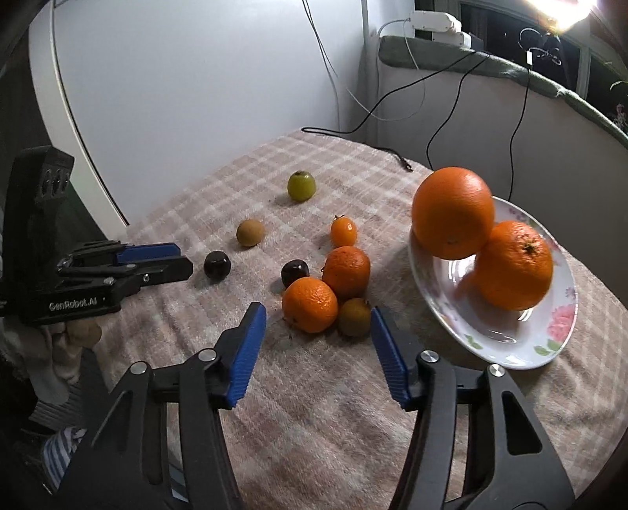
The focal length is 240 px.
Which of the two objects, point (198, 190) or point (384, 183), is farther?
point (198, 190)

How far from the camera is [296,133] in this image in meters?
0.416

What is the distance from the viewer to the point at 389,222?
23.9 cm

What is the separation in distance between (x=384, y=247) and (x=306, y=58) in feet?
1.377

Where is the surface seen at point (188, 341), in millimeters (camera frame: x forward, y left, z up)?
(164, 102, -75)

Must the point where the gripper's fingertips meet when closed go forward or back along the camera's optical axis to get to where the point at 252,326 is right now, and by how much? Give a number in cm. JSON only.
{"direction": "back", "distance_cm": 3.2}

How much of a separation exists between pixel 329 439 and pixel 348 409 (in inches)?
0.93

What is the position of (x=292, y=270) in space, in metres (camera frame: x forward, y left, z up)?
(0.187, 0.018, -0.017)

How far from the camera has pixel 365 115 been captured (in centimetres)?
59.9

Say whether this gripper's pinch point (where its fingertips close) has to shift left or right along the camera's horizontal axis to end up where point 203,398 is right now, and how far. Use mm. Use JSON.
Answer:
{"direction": "left", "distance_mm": 33}

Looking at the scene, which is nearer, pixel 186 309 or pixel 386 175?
pixel 186 309

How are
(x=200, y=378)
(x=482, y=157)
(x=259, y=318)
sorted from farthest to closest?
(x=482, y=157), (x=259, y=318), (x=200, y=378)

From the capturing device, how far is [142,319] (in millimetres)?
177

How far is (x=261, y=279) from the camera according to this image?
0.666 feet

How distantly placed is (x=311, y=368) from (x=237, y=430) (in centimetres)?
6.8

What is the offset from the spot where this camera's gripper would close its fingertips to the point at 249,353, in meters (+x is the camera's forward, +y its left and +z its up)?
(-0.043, 0.027, -0.005)

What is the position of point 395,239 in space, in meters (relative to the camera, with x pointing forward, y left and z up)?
(0.224, -0.076, 0.008)

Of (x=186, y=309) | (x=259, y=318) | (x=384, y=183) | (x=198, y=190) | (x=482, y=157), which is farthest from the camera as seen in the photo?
(x=482, y=157)

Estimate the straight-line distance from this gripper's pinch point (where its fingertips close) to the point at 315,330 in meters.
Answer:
0.029

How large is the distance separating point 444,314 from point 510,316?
77mm

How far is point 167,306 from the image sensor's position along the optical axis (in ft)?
0.612

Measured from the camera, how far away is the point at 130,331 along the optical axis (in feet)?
0.551

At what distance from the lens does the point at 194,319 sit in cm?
17.8

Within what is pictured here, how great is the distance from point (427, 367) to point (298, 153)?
0.349 metres

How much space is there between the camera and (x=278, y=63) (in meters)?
0.345

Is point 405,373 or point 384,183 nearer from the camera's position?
point 405,373

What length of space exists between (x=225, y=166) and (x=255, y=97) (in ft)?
0.457
